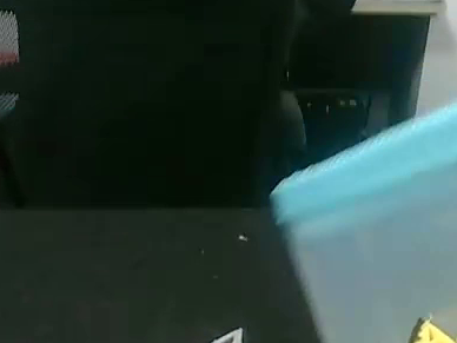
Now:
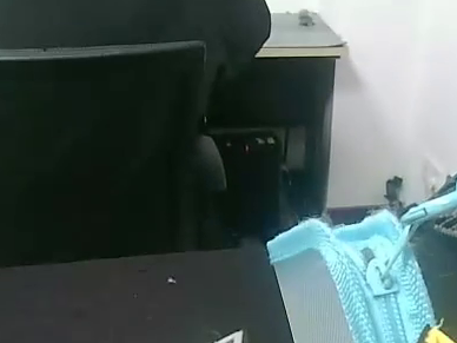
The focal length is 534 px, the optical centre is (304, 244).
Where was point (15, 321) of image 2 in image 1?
[76, 267]
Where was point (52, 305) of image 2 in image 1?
[115, 254]
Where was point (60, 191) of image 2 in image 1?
[133, 135]
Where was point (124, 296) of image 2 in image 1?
[189, 251]
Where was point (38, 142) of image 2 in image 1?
[114, 80]
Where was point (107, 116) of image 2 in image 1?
[187, 56]
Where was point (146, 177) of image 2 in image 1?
[222, 126]
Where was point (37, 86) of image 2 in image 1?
[116, 18]
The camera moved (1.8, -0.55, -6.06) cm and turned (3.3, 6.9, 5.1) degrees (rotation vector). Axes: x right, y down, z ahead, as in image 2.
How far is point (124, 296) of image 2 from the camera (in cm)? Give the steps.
Match in image 1: (189, 251)
Lens distortion: small
Corrected for the turn = (189, 251) rotated by (-3.3, -6.9, -5.1) degrees = (122, 296)
Shift in x = 122 - 124 = -2 px, too small to triangulate
Estimated depth: about 53.0 cm
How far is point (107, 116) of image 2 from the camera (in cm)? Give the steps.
Match in image 1: (187, 56)
Lens distortion: small
Corrected for the turn = (187, 56) rotated by (-3.3, -6.9, -5.1) degrees = (105, 98)
Shift in y = 98 - 116 = -18 px
Pixels from centre = 98 - 244 = -146 px
Depth = (focal length * move down - pixels from centre * move ahead) / shift = (534 * (-0.55) - (-146) * (-6.06)) / (-18) = (-293.7 - 884.76) / (-18) = -1178.46 / (-18) = 65.5 cm
